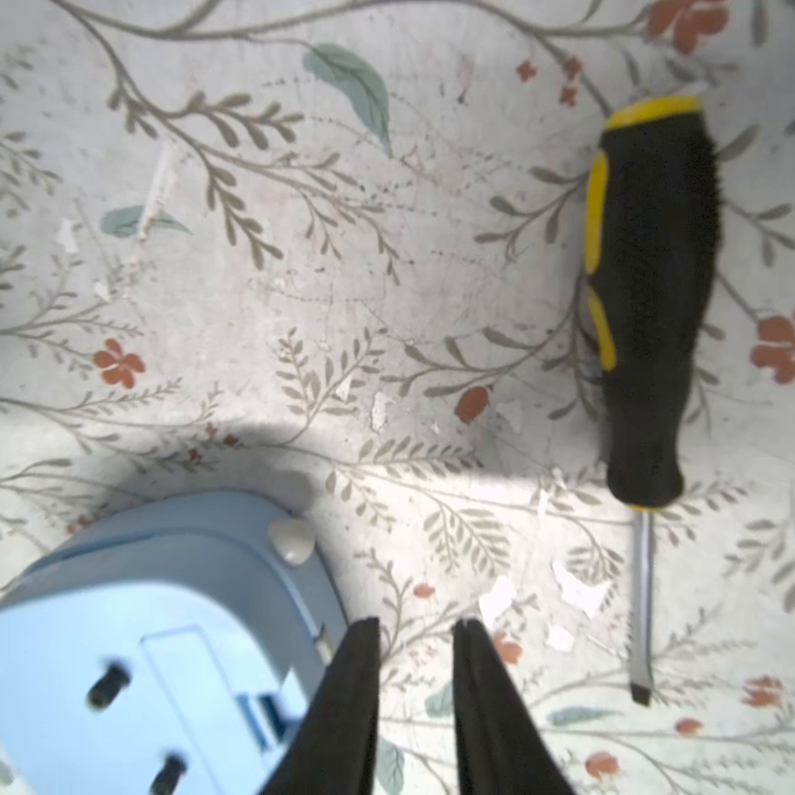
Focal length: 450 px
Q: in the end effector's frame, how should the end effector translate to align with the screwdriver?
right by 4.4 cm; up by 8.4 cm
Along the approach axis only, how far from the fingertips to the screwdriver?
approx. 3.1 cm
